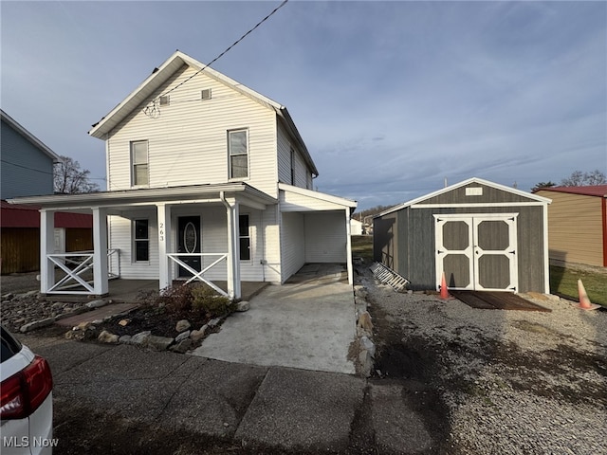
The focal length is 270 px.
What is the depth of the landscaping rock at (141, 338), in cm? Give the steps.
Edge pixels: (130, 341), (150, 333)
Real size: about 34.2 cm
Size in the image = sqrt((150 - 130)^2 + (341 - 333)^2) = 22 px
Distance from the camera = focal length * real size / size in the image = 270 * 34.2 / 22 = 419.7 cm
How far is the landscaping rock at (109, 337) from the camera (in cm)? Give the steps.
Edge pixels: (98, 334), (117, 342)
Real size: about 33.5 cm
Size in the image = sqrt((117 - 98)^2 + (342 - 334)^2) = 21 px
Distance from the camera = focal length * real size / size in the image = 270 * 33.5 / 21 = 430.7 cm
